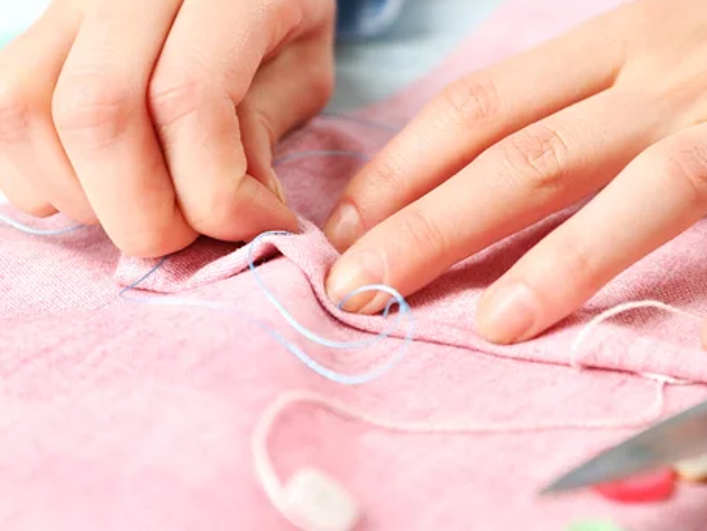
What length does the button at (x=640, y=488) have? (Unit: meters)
0.015 meters.
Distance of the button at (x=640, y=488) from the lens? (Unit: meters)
0.271 meters.
